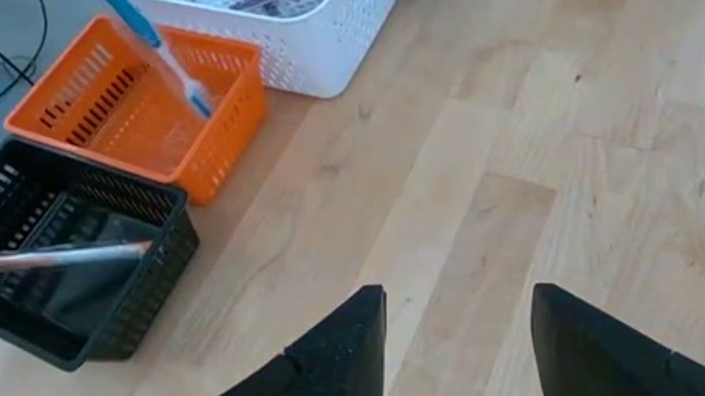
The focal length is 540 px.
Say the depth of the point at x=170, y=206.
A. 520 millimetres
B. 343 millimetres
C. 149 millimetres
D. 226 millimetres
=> B
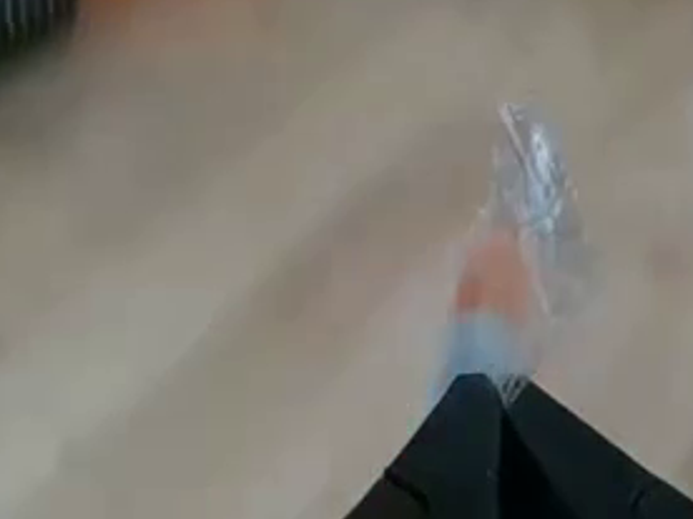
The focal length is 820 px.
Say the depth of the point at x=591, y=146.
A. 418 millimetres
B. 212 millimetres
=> A
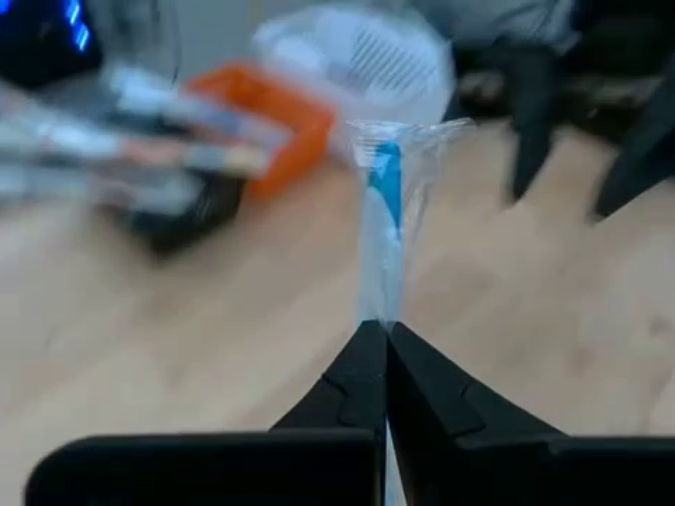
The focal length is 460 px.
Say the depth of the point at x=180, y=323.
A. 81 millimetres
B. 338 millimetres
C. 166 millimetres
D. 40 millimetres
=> B
